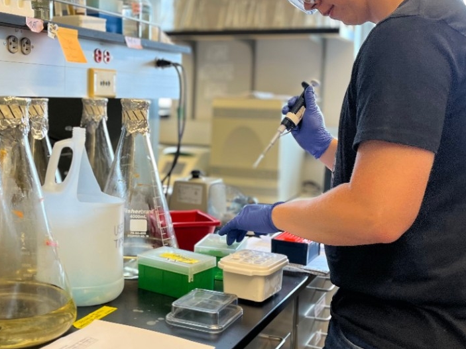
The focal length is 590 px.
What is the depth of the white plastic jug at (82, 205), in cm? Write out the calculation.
Opposite edges: (61, 140), (112, 300)
Physical span ≈ 30.1 cm
Apparent span = √((112 − 61)² + (300 − 140)²) = 168 px
Depth = focal length × physical span / apparent span = 590 × 30.1 / 168 = 105.7 cm
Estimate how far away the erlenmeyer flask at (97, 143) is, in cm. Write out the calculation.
Opposite edges: (92, 98), (102, 189)
Physical span ≈ 21.2 cm
Apparent span = √((102 − 92)² + (189 − 98)²) = 92 px
Depth = focal length × physical span / apparent span = 590 × 21.2 / 92 = 136.0 cm
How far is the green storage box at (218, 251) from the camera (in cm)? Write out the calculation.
Opposite edges: (244, 239), (216, 289)
Physical span ≈ 12.9 cm
Apparent span = √((244 − 216)² + (289 − 239)²) = 57 px
Depth = focal length × physical span / apparent span = 590 × 12.9 / 57 = 133.5 cm
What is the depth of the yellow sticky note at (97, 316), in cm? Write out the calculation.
Opposite edges: (74, 327), (112, 306)
Physical span ≈ 7.5 cm
Apparent span = √((112 − 74)² + (327 − 306)²) = 43 px
Depth = focal length × physical span / apparent span = 590 × 7.5 / 43 = 102.9 cm
